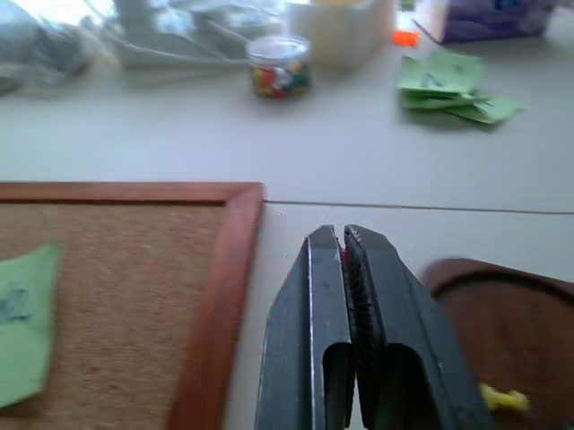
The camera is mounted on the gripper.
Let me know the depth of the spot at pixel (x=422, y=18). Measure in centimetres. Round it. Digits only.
46
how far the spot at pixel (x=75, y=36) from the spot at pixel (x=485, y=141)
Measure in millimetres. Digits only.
444
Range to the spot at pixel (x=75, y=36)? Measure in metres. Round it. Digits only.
0.40
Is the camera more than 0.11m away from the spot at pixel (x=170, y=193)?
yes
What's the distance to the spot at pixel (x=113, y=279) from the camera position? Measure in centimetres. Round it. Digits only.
18
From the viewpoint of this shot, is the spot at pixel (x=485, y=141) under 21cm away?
no
